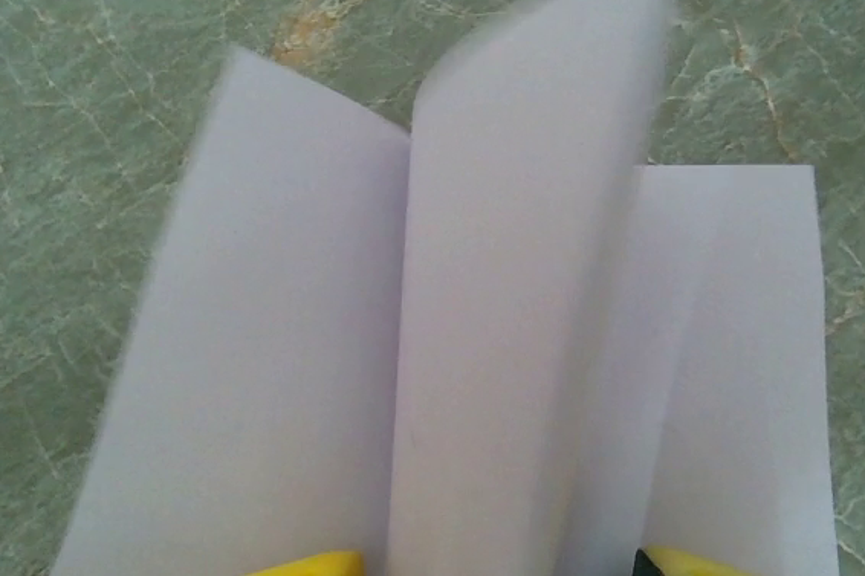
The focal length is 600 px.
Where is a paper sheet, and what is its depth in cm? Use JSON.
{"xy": [242, 457], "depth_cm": 10.1}
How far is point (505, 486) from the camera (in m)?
0.095
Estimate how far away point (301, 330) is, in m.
0.105
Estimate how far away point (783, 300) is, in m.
0.103
